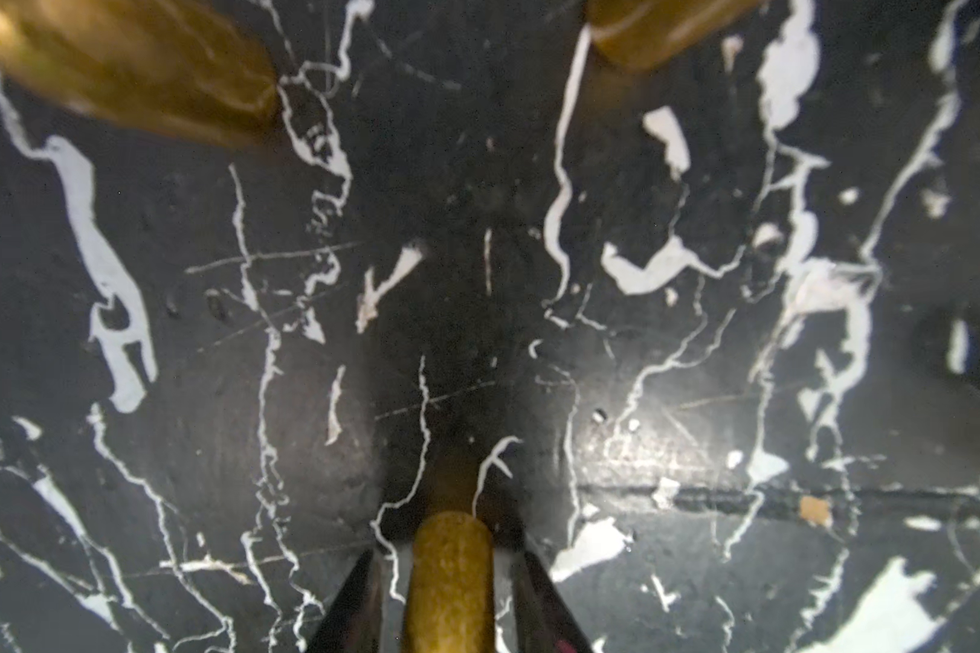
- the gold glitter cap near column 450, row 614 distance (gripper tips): 19 millimeters
